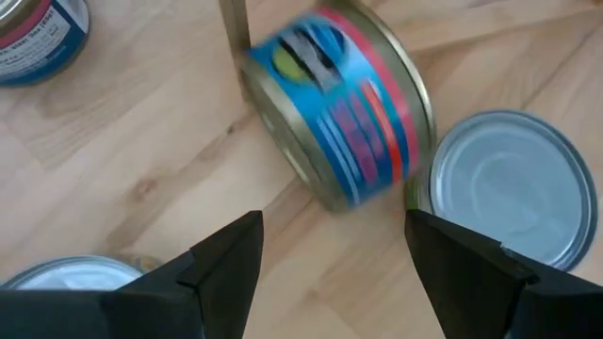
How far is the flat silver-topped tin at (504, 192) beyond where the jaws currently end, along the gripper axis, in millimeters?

Around 39 millimeters.

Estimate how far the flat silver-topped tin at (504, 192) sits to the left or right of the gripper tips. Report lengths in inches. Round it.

Right by 3 inches.

